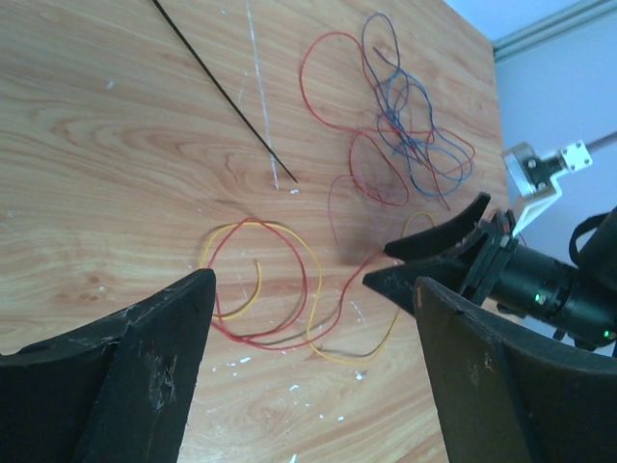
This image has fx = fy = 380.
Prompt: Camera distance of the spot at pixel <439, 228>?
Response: 15.6 inches

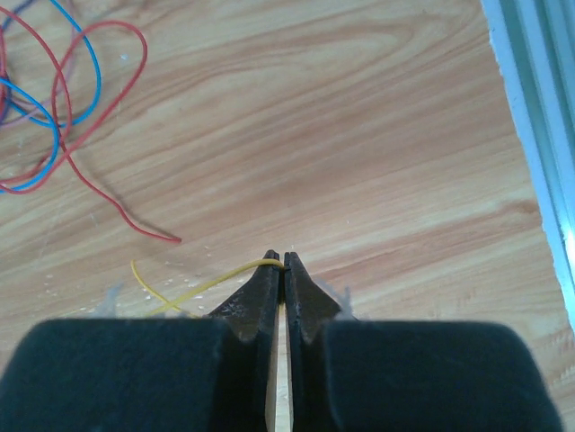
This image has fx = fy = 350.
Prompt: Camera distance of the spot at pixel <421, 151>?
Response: 7.5 inches

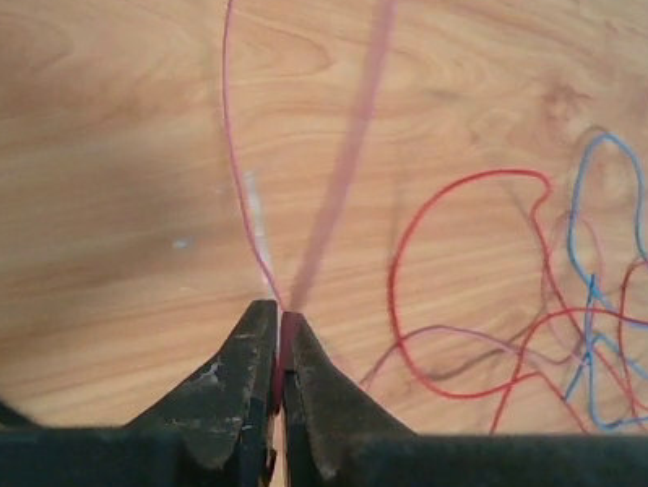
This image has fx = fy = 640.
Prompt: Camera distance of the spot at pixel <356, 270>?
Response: 8.4 inches

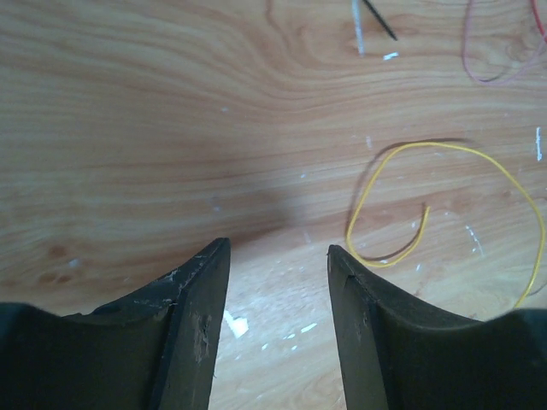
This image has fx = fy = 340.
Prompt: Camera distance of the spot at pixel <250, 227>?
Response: 6.2 inches

